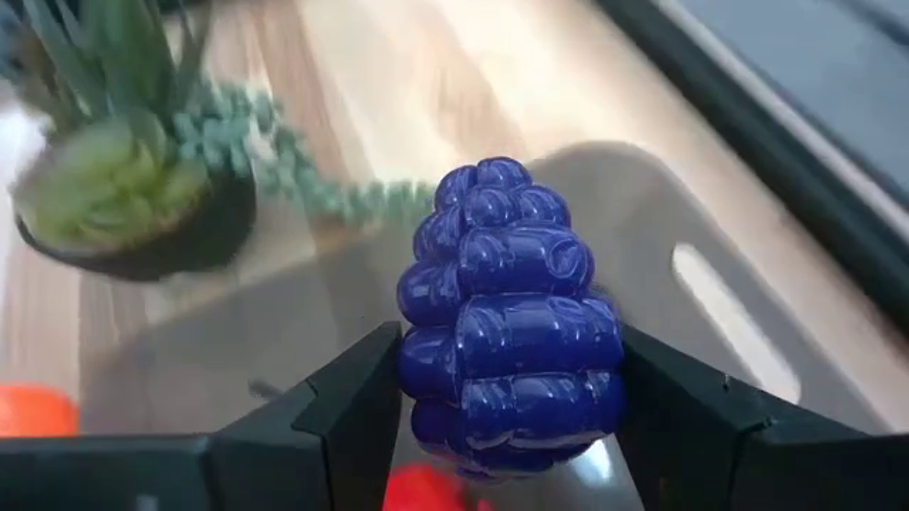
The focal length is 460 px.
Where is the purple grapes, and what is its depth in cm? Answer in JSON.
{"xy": [507, 315], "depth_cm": 8.0}
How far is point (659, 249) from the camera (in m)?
0.167
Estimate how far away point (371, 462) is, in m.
0.079
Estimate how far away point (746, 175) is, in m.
0.240
